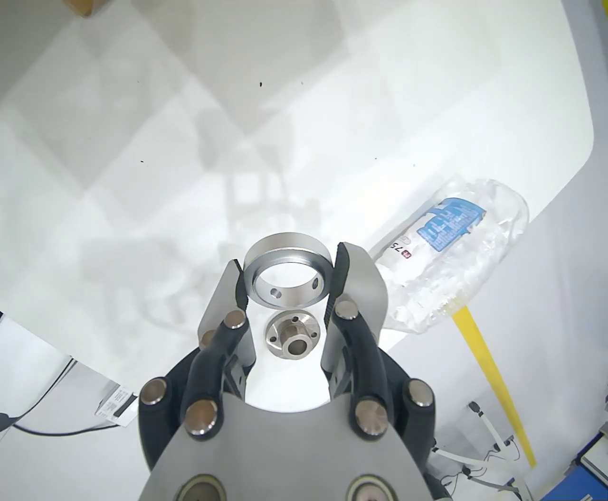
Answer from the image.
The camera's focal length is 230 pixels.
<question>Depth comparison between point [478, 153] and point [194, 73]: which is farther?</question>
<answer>That's point [478, 153].</answer>
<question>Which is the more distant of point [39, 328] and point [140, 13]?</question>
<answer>My answer is point [39, 328].</answer>
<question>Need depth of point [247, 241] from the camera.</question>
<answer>Close to 191 millimetres.</answer>
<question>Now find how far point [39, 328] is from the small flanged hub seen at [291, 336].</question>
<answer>Estimated: 207 millimetres.</answer>
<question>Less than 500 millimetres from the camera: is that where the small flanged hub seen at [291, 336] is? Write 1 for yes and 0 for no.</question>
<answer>1</answer>
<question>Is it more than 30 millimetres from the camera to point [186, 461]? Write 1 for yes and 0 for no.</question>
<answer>1</answer>
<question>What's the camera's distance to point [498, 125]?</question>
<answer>Roughly 204 millimetres.</answer>
